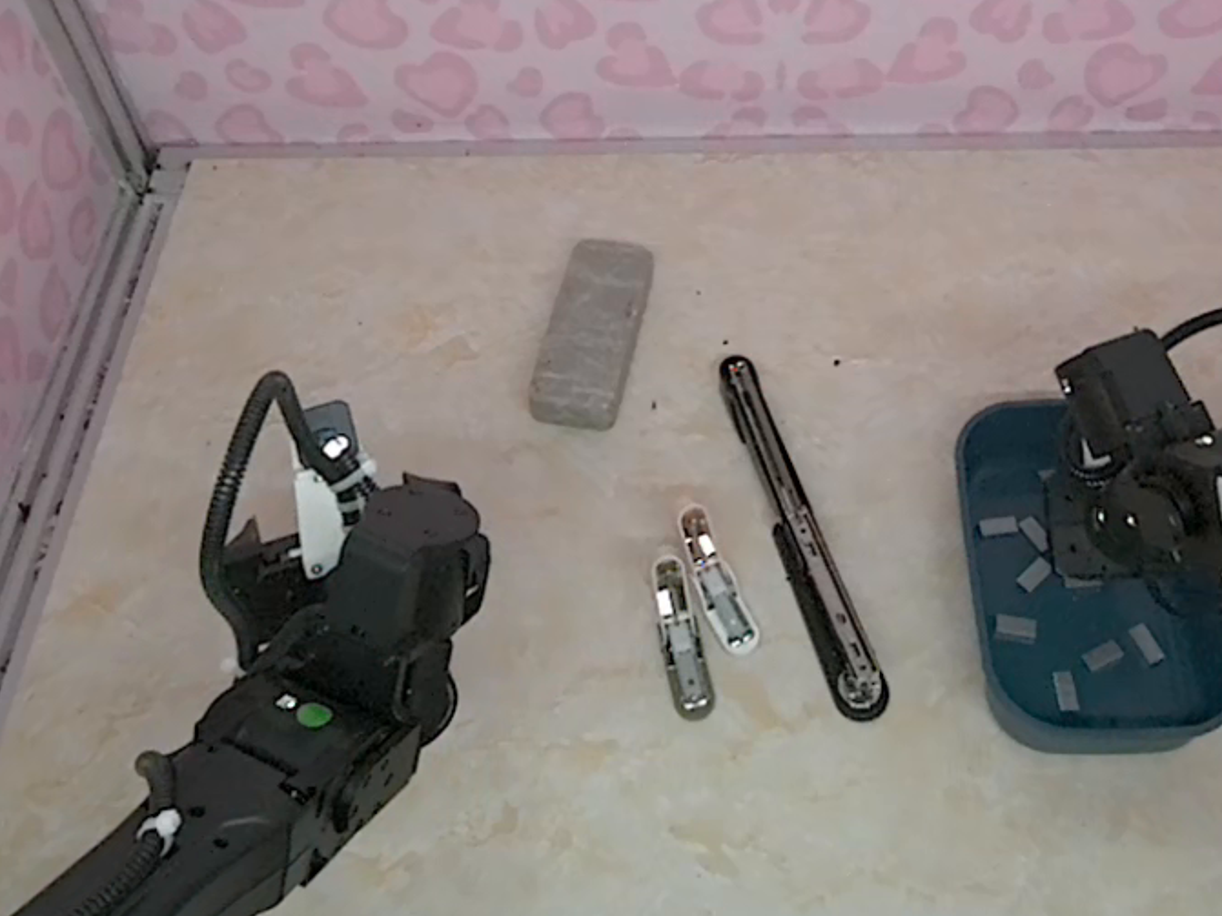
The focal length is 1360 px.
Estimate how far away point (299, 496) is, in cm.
73.4
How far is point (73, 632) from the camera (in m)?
0.95
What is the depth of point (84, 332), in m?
1.17
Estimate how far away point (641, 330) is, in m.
1.10
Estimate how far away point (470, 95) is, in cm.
123.2
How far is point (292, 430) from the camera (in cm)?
67.4
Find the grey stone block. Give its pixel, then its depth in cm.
(587, 356), 105.1 cm
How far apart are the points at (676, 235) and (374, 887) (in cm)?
56.0
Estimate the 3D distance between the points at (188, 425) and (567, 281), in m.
0.31
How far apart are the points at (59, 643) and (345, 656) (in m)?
0.42
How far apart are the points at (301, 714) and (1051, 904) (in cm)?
48.2
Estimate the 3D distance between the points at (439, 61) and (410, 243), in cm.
16.2
